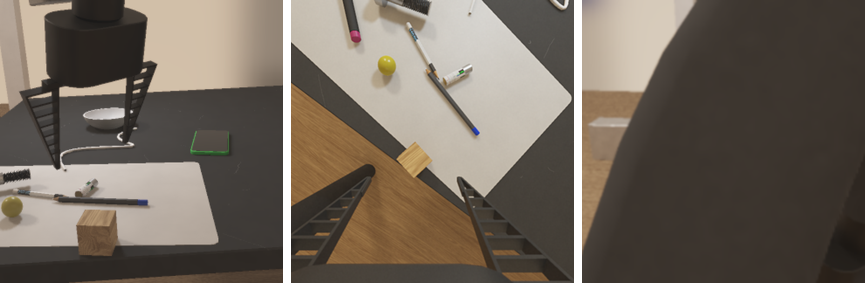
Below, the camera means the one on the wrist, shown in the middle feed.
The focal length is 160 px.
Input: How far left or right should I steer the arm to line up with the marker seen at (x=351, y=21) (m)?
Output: The off-center distance of the marker seen at (x=351, y=21) from the gripper centerline is 0.101 m left.
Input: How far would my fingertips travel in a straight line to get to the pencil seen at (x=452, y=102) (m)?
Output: The pencil seen at (x=452, y=102) sits 0.161 m from the gripper's fingertips.
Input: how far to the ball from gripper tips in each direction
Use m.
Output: To touch the ball, the robot must shift its gripper 0.046 m left, 0.116 m up and 0.126 m forward.
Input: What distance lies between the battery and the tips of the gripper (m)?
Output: The distance from the fingertips to the battery is 0.190 m.
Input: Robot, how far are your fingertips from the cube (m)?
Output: The distance separating the cube from the fingertips is 0.079 m.
